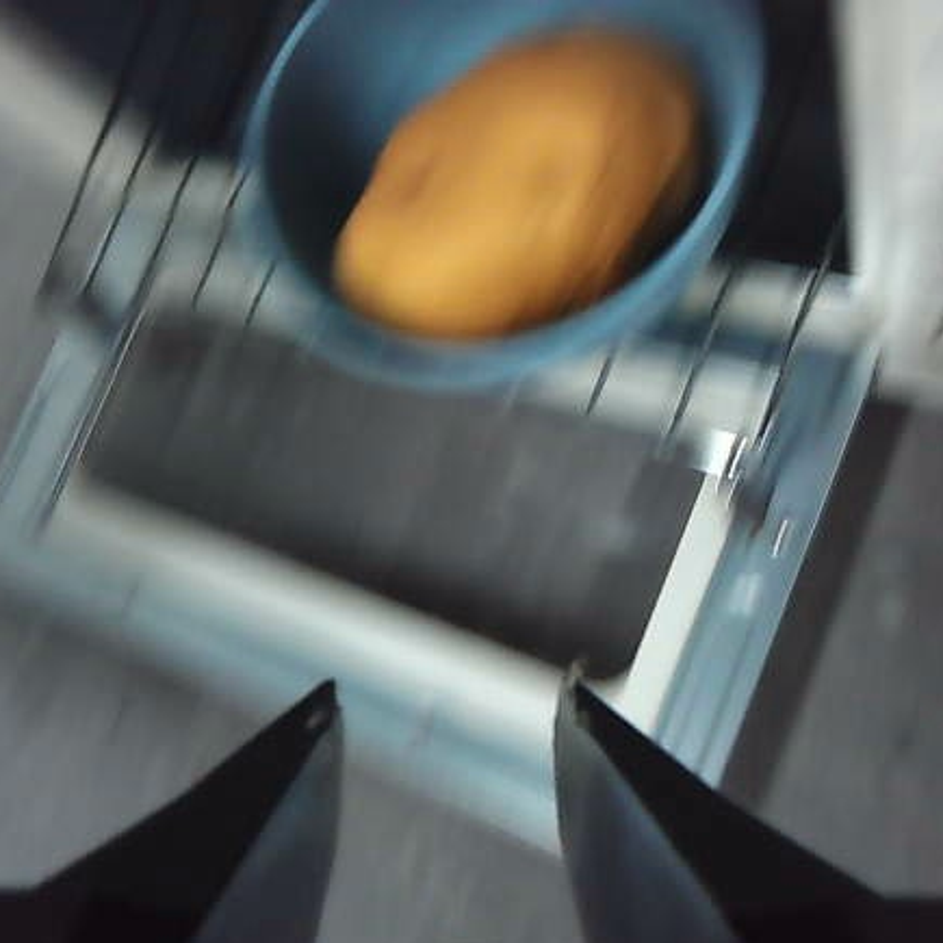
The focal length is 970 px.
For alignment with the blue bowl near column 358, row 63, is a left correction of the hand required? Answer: yep
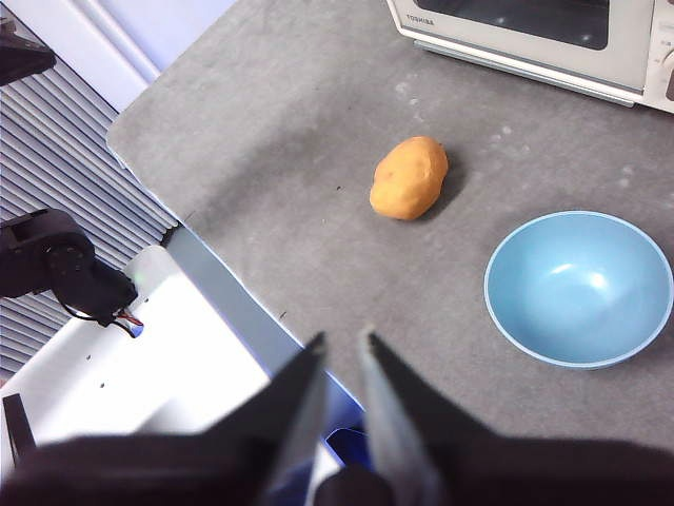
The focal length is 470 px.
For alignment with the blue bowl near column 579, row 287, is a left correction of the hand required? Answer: nope
